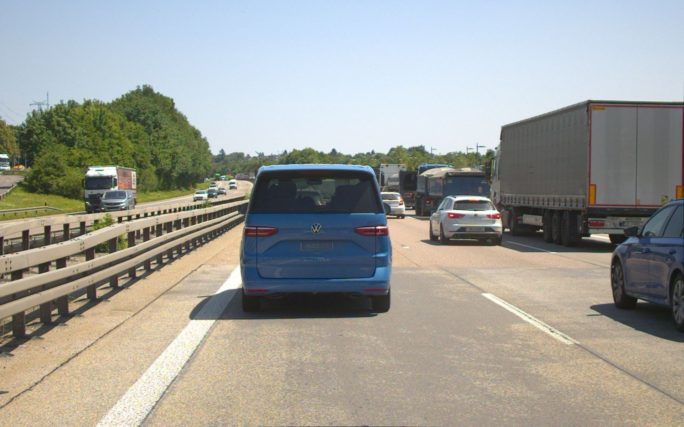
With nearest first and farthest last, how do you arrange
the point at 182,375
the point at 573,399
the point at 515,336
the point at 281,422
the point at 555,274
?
the point at 281,422, the point at 573,399, the point at 182,375, the point at 515,336, the point at 555,274

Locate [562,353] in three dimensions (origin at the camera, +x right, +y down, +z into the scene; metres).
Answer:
(2.10, 1.35, 11.52)

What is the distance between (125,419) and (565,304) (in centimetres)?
933

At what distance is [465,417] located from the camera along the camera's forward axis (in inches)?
324

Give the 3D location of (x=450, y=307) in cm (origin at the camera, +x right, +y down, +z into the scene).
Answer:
(145, 129, 1600)

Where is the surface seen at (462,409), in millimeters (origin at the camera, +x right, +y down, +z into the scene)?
(844, 1369, 8388)

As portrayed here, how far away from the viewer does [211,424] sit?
26.4 feet

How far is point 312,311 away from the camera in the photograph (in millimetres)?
15385

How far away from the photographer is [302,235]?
14.4 m

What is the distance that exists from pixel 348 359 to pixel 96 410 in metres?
3.12

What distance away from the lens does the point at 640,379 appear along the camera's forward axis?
32.6 ft

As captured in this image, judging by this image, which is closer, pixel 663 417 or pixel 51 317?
pixel 663 417

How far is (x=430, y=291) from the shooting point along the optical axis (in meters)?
18.4

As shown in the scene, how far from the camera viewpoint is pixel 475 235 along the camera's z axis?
34.5 meters

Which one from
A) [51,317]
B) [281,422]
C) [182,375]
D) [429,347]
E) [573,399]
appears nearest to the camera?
[281,422]

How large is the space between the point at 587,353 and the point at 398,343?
1.92 meters

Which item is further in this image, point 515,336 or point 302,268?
point 302,268

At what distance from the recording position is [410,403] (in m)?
8.79

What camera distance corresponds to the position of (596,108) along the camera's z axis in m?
32.1

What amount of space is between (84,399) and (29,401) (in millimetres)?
396

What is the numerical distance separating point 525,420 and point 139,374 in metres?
3.64

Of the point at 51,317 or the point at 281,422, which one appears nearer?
the point at 281,422

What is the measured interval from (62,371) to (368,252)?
4852mm
